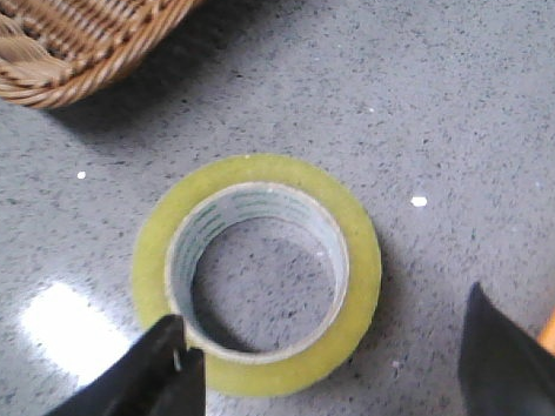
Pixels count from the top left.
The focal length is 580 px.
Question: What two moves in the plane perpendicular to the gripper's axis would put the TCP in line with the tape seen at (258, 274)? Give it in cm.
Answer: 3.6 cm to the left; 7.6 cm down

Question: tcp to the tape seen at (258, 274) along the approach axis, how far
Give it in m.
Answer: 0.173 m

